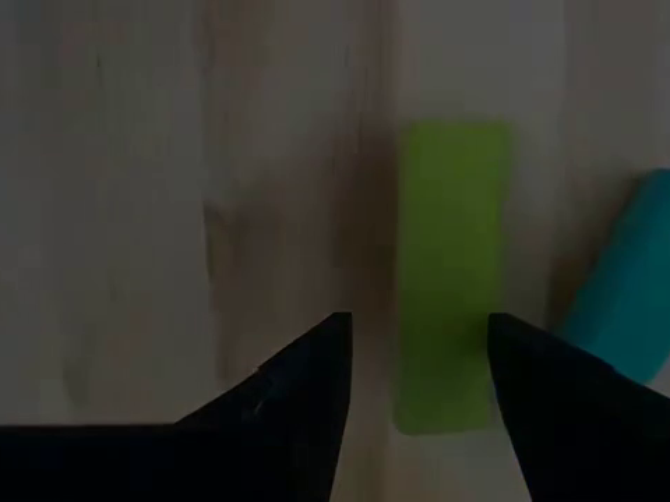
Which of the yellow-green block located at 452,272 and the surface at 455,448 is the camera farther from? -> the surface at 455,448
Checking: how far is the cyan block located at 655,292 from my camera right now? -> 10 centimeters
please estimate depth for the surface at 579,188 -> 11 centimeters
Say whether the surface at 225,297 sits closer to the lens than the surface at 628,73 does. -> no
